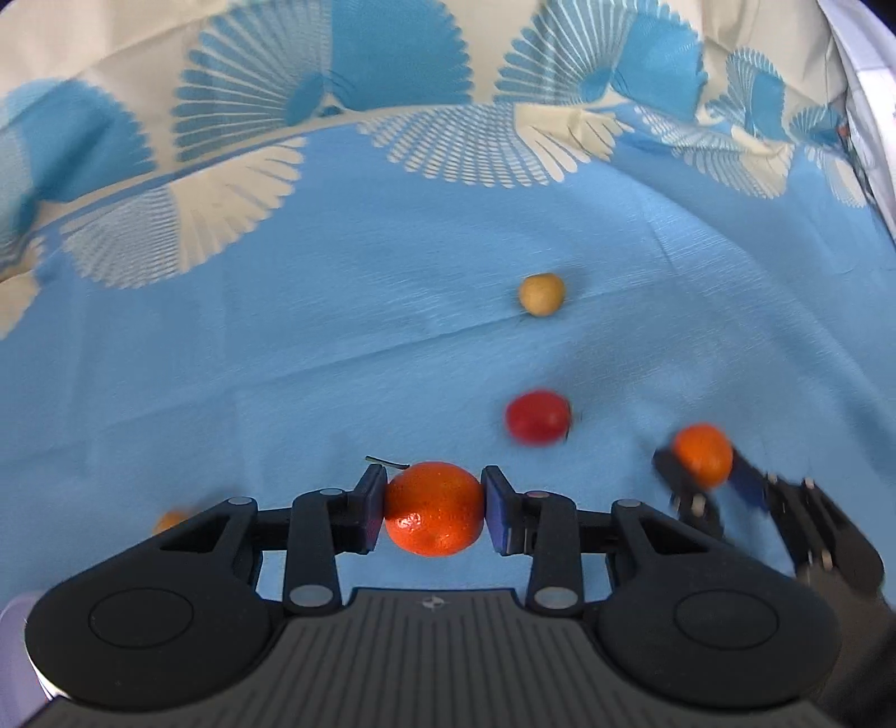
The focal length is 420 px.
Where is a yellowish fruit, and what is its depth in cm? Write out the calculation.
Pixel: (542, 292)
Opposite edges: (539, 274), (545, 316)
Size in pixels = sqrt((545 - 539)^2 + (316 - 274)^2) = 42 px
True size ≈ 2.4 cm
Distance from the camera = focal length * true size / size in pixels = 420 * 2.4 / 42 = 24.0 cm
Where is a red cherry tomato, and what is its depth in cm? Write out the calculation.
Pixel: (539, 418)
Opposite edges: (505, 417), (571, 417)
Size in pixels = 571 - 505 = 66 px
True size ≈ 3.3 cm
Distance from the camera = focal length * true size / size in pixels = 420 * 3.3 / 66 = 21.0 cm
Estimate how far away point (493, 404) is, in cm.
21.9
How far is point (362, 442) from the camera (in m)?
0.21
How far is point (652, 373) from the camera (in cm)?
22.8
